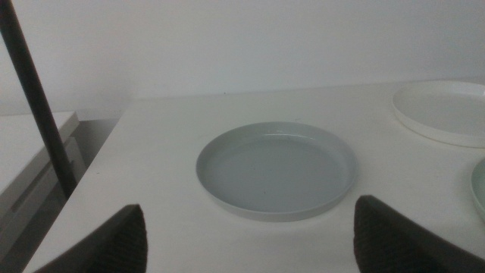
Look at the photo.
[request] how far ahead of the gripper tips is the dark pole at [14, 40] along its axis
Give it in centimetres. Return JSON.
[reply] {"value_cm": 28.1}
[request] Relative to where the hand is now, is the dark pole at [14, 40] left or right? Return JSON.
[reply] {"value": "left"}
